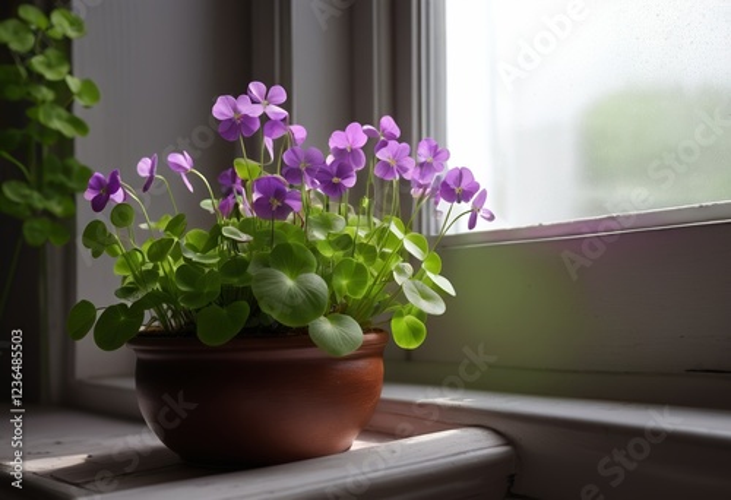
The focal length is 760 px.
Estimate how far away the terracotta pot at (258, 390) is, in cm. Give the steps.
Edges: (136, 397), (380, 395)
True span: about 22.3 cm
Span in pixels = sqrt((380 - 136)^2 + (397 - 395)^2) = 244 px
Depth = focal length * true span / span in pixels = 760 * 22.3 / 244 = 69.5 cm
